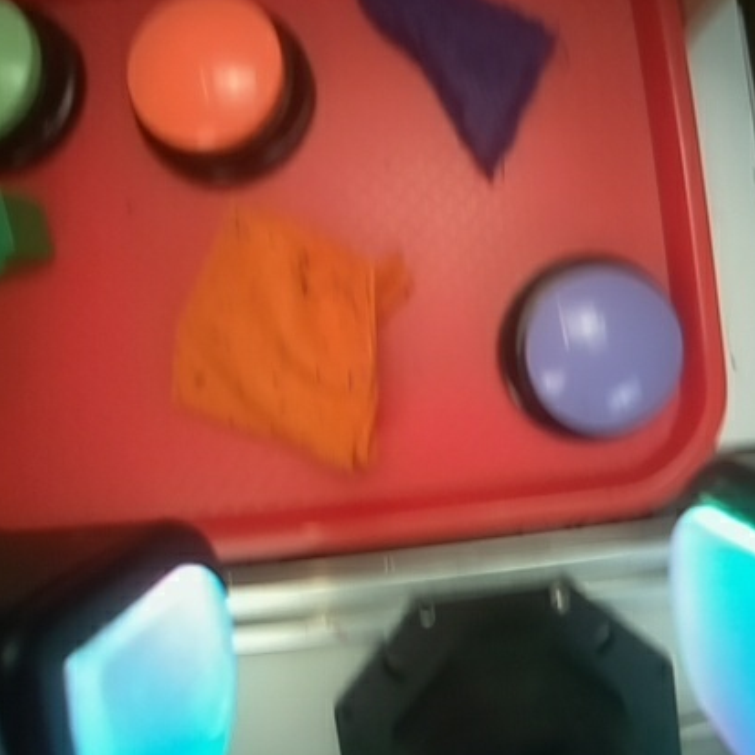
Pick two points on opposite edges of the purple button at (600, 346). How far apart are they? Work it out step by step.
True span ≈ 7.8 cm
Edges: (510, 378), (676, 320)
Span in pixels = √((676 − 510)² + (378 − 320)²) = 176 px
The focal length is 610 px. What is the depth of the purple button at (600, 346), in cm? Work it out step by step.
Depth = focal length × true span / span in pixels = 610 × 7.8 / 176 = 27.0 cm
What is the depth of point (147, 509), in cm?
27.6
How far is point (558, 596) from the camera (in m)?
0.266
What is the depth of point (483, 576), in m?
0.276
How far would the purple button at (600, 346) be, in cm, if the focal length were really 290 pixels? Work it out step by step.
Depth = focal length × true span / span in pixels = 290 × 7.8 / 176 = 12.9 cm
